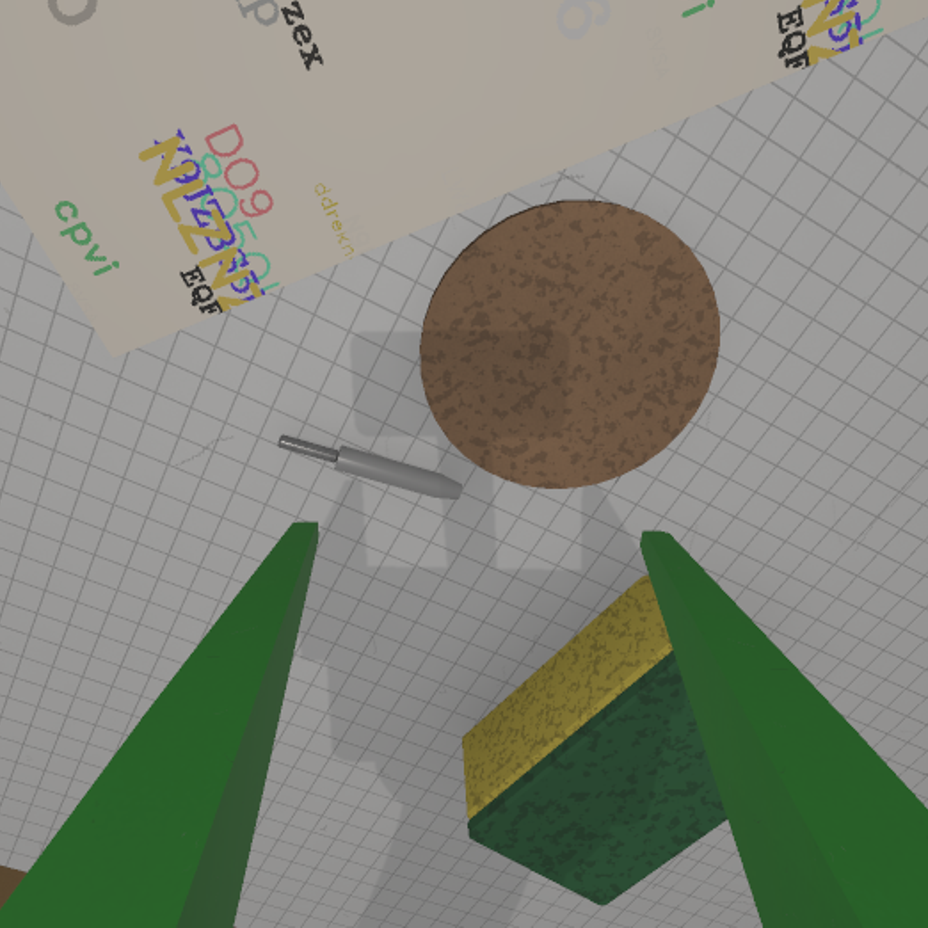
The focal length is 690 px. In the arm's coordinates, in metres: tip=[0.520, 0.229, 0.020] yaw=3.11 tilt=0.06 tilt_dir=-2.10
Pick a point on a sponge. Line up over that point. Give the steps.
Sponge: pixel (594, 760)
Where the gripper would land: (462, 406)
Gap right in the image ≈ 0.042 m
Gap up in the image ≈ -0.103 m
Image right, in the arm's axes = (cos(yaw), sin(yaw)) = (cos(3.11), sin(3.11)) = (-1.000, 0.032)
Image up, in the arm's axes = (-sin(yaw), cos(yaw)) = (-0.032, -1.000)
Move = gap right * image right + gap up * image up = 0.042 * (-1.000, 0.032) + (-0.103) * (-0.032, -1.000) = (-0.039, 0.104) m
Goal = tip + move = (0.520, 0.229) + (-0.039, 0.104) = (0.481, 0.333) m
Distance to move = sqrt((-0.039)^2 + 0.104^2) = 0.111 m
Lined up before the move (within 0.02 m)? 0.111 >= 0.02, so no
